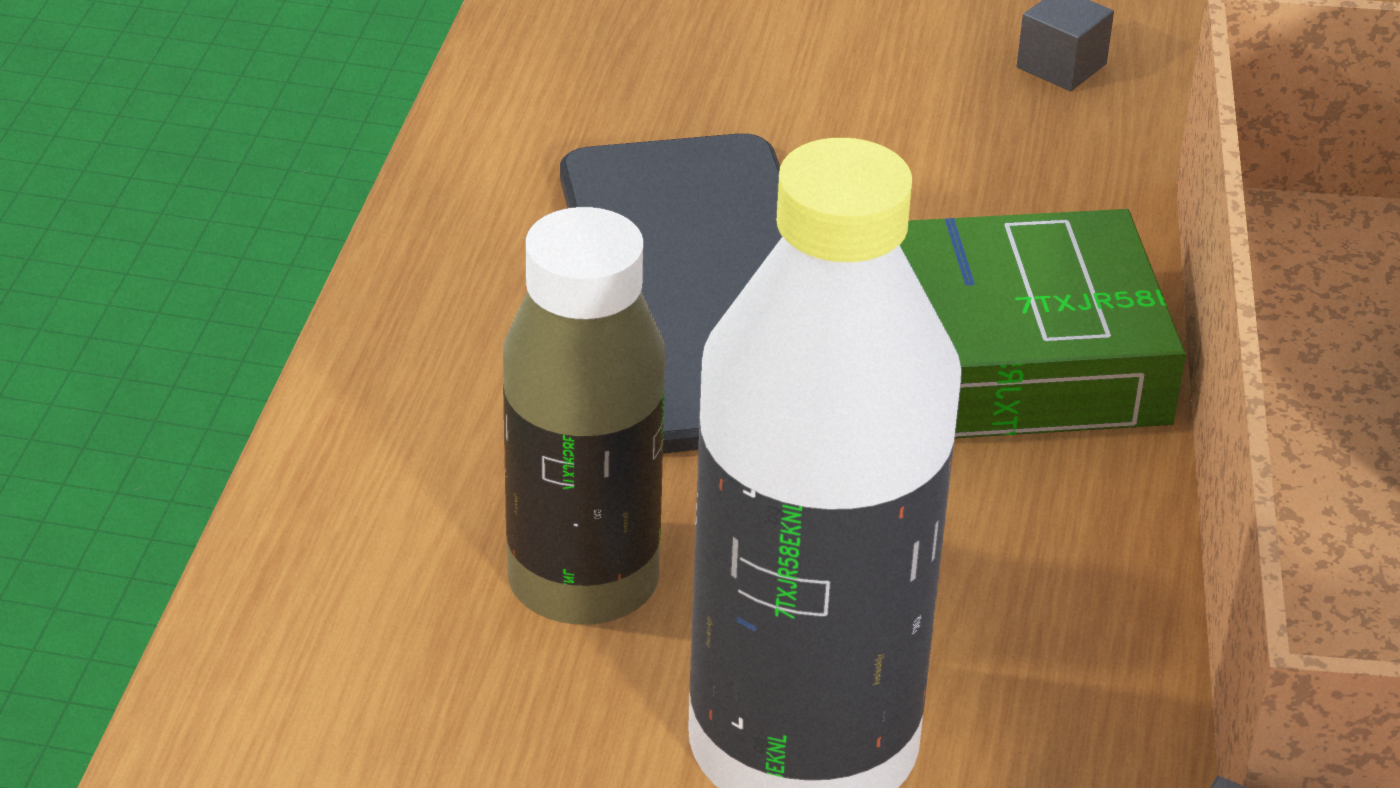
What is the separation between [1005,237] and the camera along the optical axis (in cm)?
89.6

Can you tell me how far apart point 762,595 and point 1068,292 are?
211 millimetres

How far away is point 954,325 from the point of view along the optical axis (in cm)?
86.3

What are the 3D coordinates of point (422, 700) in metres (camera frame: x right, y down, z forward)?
(-0.074, 0.082, 0.781)

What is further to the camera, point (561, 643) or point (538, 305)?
point (561, 643)

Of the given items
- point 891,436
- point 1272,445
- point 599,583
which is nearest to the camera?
point 891,436

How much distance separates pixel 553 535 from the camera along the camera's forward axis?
0.784 m

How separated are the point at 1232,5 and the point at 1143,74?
101mm

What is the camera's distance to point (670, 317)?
0.895 m

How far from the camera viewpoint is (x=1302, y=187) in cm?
96.2

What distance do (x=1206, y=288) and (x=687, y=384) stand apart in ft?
0.516

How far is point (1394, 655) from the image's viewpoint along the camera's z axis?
800 mm

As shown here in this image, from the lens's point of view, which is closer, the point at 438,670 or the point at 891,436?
the point at 891,436

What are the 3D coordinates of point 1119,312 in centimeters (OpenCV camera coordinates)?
(12.5, -2.4, 87.0)

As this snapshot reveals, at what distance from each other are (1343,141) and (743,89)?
0.668 ft

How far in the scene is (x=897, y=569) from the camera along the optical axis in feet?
2.303

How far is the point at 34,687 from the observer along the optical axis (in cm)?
194.2

